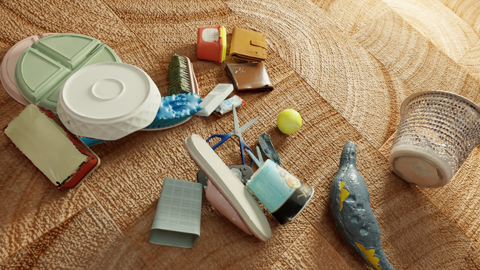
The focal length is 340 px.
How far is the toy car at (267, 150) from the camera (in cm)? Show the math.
Opposite edges: (263, 132), (278, 164)
True span across the view ~ 8.8 cm
Apparent span = sqrt((278 - 263)**2 + (164 - 132)**2) = 35 px
Depth = focal length * true span / apparent span = 340 * 8.8 / 35 = 85.5 cm
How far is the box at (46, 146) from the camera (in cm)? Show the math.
Opposite edges: (19, 114), (84, 179)
True span across the view ~ 18.0 cm
Apparent span = sqrt((84 - 19)**2 + (179 - 114)**2) = 92 px
Depth = focal length * true span / apparent span = 340 * 18.0 / 92 = 66.5 cm
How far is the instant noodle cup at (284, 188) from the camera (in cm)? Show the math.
Opposite edges: (256, 170), (302, 211)
True span across the view ~ 13.2 cm
Apparent span = sqrt((302 - 256)**2 + (211 - 170)**2) = 62 px
Depth = focal length * true span / apparent span = 340 * 13.2 / 62 = 72.4 cm
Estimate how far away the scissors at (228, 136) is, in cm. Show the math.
Opposite edges: (206, 139), (253, 162)
True span across the view ~ 12.8 cm
Apparent span = sqrt((253 - 206)**2 + (162 - 139)**2) = 52 px
Depth = focal length * true span / apparent span = 340 * 12.8 / 52 = 83.7 cm
